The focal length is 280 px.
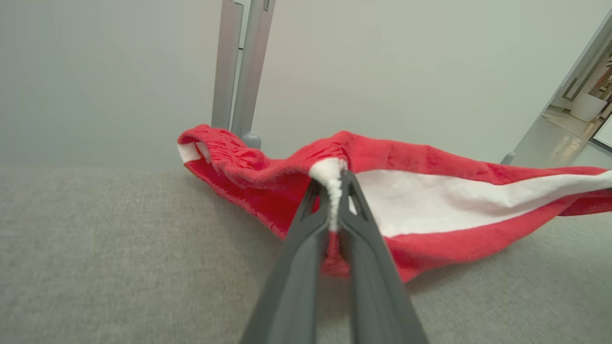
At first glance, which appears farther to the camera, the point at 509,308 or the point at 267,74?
the point at 267,74

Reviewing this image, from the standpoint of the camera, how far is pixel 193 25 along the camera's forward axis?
1.402 ft

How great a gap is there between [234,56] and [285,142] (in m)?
0.207

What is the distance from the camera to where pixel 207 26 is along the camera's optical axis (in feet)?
1.423

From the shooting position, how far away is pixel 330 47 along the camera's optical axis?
1.682ft

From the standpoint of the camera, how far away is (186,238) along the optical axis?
0.573 ft

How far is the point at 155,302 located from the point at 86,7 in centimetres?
43.4

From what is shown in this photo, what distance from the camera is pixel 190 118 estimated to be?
516 mm

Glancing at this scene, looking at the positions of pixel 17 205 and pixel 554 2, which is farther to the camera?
pixel 554 2

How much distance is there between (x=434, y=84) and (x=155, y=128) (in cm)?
60.6

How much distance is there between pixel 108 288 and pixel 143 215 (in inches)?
2.09

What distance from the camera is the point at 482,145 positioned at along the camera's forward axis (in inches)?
34.04

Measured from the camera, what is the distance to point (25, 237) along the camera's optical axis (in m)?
0.150

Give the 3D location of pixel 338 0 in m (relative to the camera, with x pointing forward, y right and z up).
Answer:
(0.466, 0.055, 0.295)

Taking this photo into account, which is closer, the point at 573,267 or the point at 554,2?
the point at 573,267

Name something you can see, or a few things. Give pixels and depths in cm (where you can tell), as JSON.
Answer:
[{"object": "metal post", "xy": [249, 54], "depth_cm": 47.8}, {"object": "grey table", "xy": [100, 266], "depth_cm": 14.6}, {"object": "garment", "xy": [473, 197]}]

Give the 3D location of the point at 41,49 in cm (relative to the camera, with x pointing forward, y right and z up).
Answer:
(38.6, -36.8, 17.0)

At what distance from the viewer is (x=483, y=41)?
0.613 m
